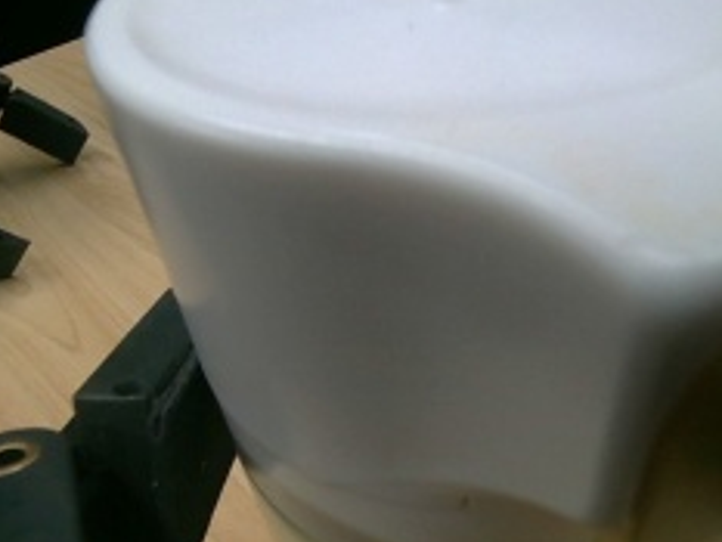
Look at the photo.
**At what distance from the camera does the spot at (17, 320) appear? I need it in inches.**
11.2 inches.

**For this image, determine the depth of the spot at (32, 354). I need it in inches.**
10.5 inches.

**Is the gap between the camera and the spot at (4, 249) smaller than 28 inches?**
Yes.

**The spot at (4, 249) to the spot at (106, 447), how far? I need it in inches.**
10.2 inches.

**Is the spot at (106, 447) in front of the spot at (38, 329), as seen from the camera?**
Yes.

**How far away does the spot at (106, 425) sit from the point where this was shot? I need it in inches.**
2.8 inches.

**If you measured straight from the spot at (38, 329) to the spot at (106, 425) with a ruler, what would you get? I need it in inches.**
9.2 inches.

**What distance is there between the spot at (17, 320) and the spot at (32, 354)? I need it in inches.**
1.0 inches.

